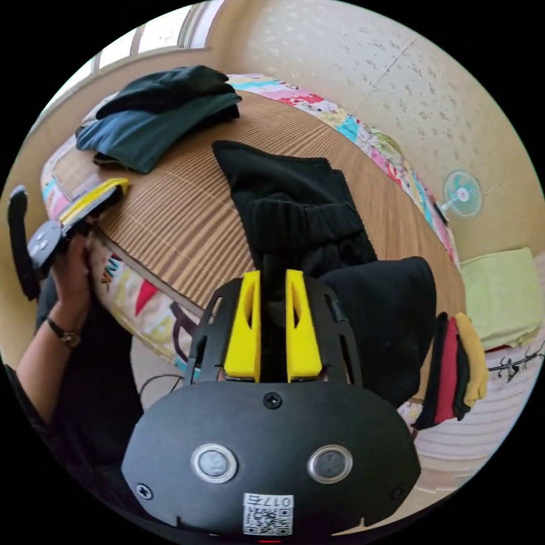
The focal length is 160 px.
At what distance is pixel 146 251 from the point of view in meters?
0.157

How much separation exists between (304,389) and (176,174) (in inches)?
12.03

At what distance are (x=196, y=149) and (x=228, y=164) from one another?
4.30 inches

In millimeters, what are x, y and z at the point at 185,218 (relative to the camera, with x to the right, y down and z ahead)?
(-114, -79, 184)

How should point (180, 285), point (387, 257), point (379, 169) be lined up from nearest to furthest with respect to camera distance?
1. point (180, 285)
2. point (387, 257)
3. point (379, 169)

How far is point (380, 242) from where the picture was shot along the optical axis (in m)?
0.307

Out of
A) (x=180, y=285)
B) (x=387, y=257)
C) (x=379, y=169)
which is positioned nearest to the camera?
(x=180, y=285)

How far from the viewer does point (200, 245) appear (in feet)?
0.594

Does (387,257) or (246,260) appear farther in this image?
(387,257)

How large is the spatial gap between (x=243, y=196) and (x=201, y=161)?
12.0cm

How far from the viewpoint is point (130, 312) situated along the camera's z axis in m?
0.137

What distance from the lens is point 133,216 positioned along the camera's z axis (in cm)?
16.2

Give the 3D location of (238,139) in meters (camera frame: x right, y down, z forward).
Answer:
(-0.071, -0.303, 0.263)

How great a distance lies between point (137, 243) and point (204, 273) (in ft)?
0.329

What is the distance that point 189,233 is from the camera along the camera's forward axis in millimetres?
181

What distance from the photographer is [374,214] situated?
1.096 feet

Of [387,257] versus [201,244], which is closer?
[201,244]

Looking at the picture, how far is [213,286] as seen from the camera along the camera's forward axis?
17.3 centimetres

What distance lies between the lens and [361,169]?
40.0cm

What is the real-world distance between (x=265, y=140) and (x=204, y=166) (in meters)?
0.178

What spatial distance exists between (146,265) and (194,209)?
9.7 cm

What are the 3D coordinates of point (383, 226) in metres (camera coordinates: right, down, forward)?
(0.286, -0.132, 0.334)
